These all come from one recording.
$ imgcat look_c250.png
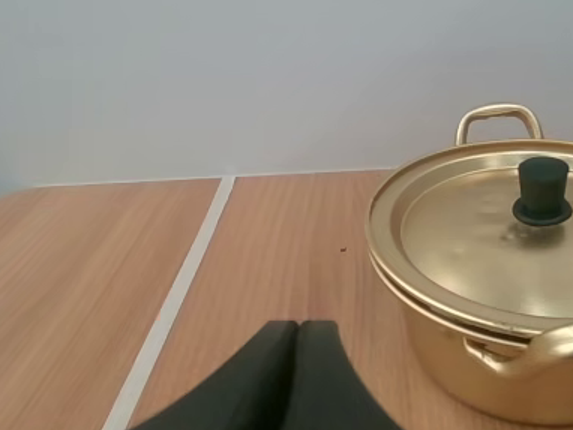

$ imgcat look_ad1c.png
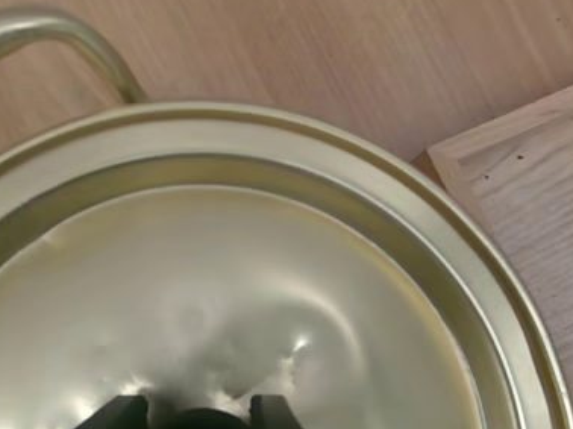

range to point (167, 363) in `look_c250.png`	13.0 inches
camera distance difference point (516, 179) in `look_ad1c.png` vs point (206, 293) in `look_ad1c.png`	3.2 inches
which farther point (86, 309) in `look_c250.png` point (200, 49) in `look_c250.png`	point (200, 49) in `look_c250.png`
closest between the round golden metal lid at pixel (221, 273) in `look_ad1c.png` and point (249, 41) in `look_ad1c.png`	the round golden metal lid at pixel (221, 273) in `look_ad1c.png`
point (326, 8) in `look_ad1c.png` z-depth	9.3 inches
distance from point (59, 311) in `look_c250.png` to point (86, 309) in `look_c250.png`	0.7 inches
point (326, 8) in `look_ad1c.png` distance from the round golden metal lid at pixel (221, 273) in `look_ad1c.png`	5.4 inches
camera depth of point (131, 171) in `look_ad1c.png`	5.5 inches
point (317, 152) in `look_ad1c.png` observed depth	5.6 inches
